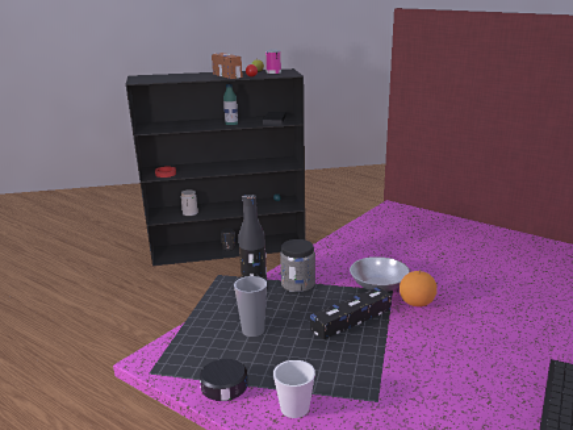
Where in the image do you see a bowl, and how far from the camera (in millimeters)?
(379,272), 1400 millimeters

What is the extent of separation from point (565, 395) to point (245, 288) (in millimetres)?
634

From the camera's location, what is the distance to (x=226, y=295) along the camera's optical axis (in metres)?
1.338

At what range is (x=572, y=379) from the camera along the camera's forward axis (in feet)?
3.269

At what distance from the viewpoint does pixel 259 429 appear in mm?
931

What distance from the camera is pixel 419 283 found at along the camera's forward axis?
4.038 feet

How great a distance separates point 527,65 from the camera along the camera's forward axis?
58.39 inches

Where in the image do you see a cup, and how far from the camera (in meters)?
(251, 304), 1.140 meters

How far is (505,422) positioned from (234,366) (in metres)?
0.478

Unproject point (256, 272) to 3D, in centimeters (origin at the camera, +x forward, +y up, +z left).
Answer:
(131.7, -13.5, 6.8)

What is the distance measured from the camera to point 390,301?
1.251m

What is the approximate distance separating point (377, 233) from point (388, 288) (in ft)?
1.193

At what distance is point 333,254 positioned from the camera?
1.521m

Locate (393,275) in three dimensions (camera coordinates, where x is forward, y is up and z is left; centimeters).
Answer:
(138.2, -14.9, -25.9)

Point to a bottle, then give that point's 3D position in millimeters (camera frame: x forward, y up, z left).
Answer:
(251, 241), at (1285, -61, 77)

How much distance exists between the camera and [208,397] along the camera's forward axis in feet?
3.281
